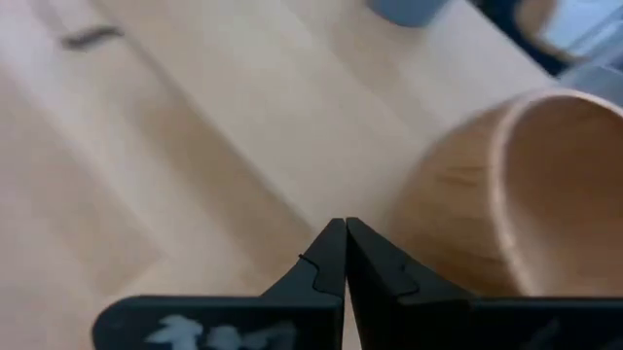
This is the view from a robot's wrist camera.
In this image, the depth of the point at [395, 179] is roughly 14.6 centimeters.
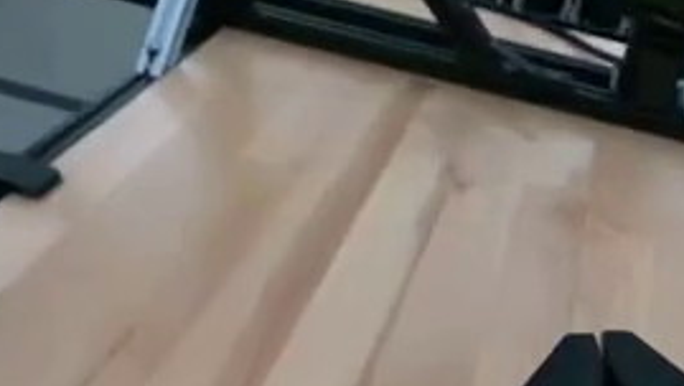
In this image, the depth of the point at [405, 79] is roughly 68.0 centimeters.
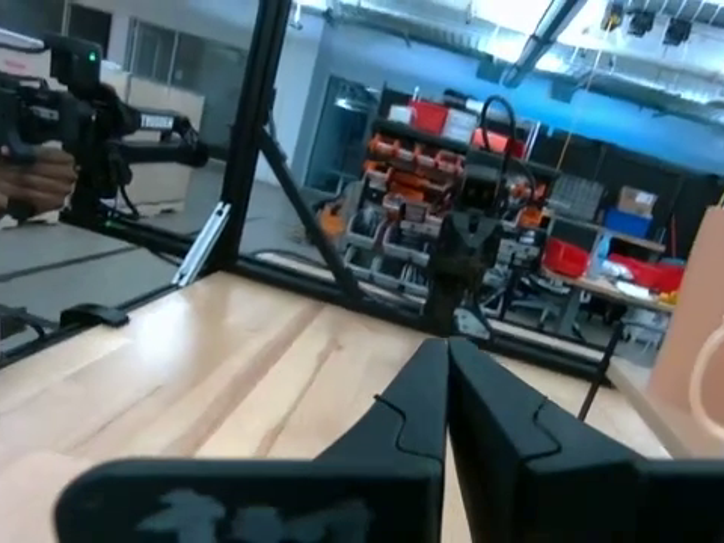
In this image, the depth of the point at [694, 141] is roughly 442.4 centimeters.
